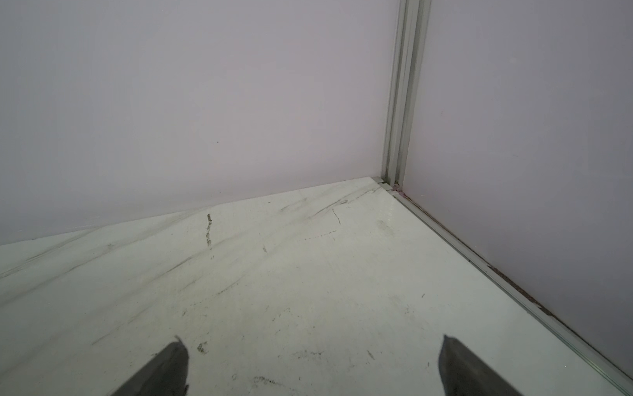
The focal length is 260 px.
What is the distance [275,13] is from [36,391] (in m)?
0.42

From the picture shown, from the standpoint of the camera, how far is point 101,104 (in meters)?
0.32

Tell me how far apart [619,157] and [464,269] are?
0.15m

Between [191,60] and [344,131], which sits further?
[344,131]

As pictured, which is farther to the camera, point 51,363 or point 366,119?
point 366,119

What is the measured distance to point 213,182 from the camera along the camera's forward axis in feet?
1.33

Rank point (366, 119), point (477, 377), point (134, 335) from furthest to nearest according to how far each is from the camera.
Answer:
point (366, 119)
point (134, 335)
point (477, 377)

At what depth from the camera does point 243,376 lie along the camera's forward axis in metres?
0.19

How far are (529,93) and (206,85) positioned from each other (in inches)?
14.88

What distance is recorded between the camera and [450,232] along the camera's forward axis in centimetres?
40.6

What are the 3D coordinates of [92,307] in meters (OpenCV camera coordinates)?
(-0.216, 0.099, 0.244)

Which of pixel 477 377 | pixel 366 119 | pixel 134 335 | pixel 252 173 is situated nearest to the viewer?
pixel 477 377

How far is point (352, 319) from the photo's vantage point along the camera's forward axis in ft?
0.77

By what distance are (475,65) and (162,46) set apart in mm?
383

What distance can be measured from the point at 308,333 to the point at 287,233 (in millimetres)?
136

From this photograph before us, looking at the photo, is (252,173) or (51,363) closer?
(51,363)

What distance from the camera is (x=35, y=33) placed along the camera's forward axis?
0.899 feet

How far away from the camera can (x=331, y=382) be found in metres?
0.19

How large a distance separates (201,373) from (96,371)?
82 millimetres

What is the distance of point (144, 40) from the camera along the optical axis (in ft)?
1.01

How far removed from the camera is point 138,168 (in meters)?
0.36

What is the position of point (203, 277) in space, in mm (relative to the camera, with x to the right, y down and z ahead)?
(-121, 79, 275)

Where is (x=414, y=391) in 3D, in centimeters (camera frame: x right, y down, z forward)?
(7.0, 12.9, 18.7)
